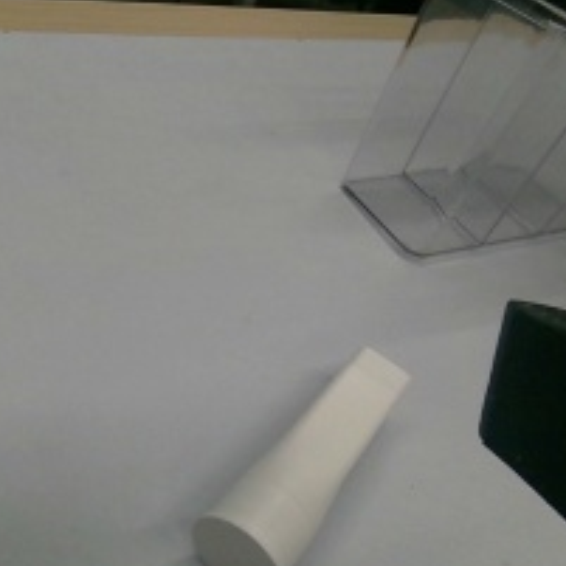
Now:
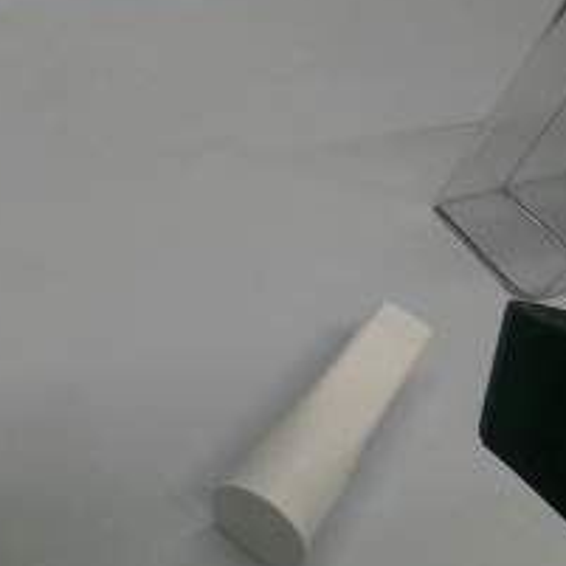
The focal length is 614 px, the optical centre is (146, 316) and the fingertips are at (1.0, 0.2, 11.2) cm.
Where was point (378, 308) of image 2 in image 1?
[359, 353]
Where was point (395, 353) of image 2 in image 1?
[373, 397]
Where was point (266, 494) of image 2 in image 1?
[245, 526]
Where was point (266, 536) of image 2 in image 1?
out of view
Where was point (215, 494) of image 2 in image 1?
[197, 525]
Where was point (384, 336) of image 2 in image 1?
[363, 380]
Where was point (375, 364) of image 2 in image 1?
[354, 407]
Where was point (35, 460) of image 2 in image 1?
[22, 485]
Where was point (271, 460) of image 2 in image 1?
[251, 494]
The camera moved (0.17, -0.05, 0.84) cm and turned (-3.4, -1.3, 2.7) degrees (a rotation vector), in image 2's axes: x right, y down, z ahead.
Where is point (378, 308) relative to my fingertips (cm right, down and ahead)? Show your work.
Match in image 1: (359, 353)
Lens distortion: small
With the camera's turn undone = (359, 353) rotated by (3.4, 1.3, -2.7) degrees = (375, 306)
Disparity in x = 375 - 378 = -3 px, too small to triangulate
Depth by eye ≈ 19.4 cm
Right of the camera = (x - centre x) * depth / focal length = (378 - 146) * 19.4 / 614 = 7.3 cm
Down from the camera = (y - centre y) * depth / focal length = (308 - 316) * 19.4 / 614 = -0.3 cm
From the fingertips = (right, down, depth) - fingertips = (7.3, -0.3, 19.4) - (1.0, 0.2, 11.2) = (6.3, -0.5, 8.2) cm
Would the fingertips close on that exact spot? no
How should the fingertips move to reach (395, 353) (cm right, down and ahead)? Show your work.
Match in image 1: (373, 397)
Lens distortion: small
With the camera's turn undone = (373, 397) rotated by (3.4, 1.3, -2.7) degrees = (390, 350)
Disparity in x = 390 - 395 = -5 px, too small to triangulate
Depth by eye ≈ 18.3 cm
Right of the camera = (x - centre x) * depth / focal length = (395 - 146) * 18.3 / 614 = 7.4 cm
Down from the camera = (y - centre y) * depth / focal length = (353 - 316) * 18.3 / 614 = 1.1 cm
From the fingertips = (right, down, depth) - fingertips = (7.4, 1.1, 18.3) - (1.0, 0.2, 11.2) = (6.4, 0.9, 7.1) cm
Would the fingertips close on that exact spot? no
